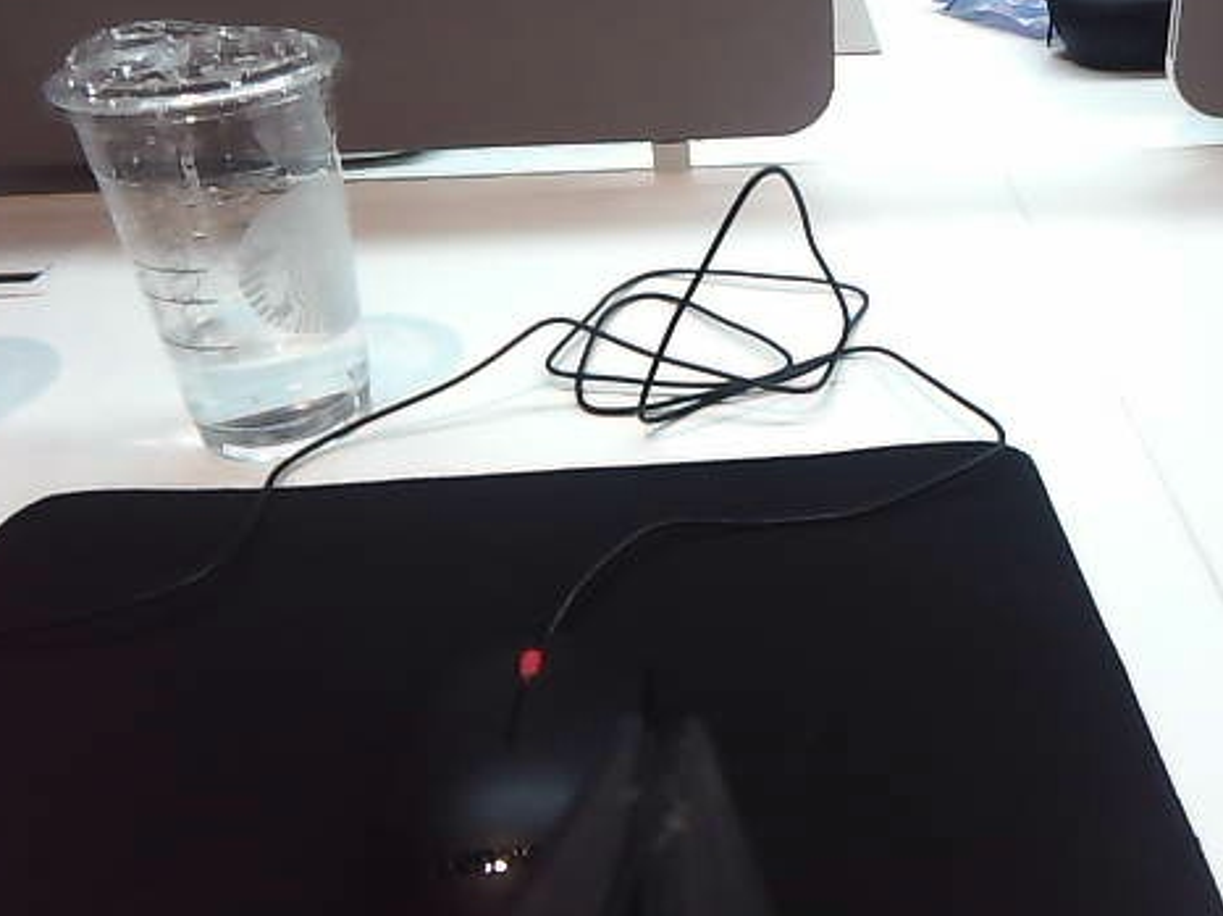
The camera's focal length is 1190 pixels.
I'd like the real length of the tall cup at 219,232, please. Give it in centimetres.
16.0 cm.

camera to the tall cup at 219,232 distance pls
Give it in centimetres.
41.4 cm.

